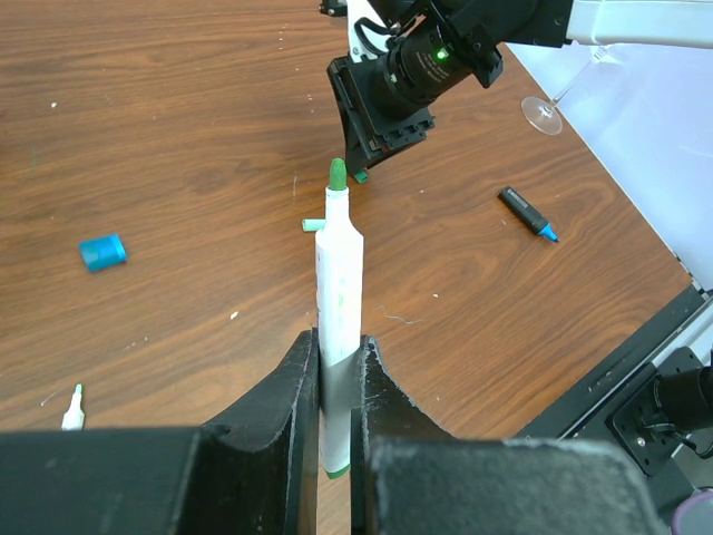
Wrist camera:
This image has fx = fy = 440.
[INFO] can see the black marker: True
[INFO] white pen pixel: (337,280)
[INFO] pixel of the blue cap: (104,252)
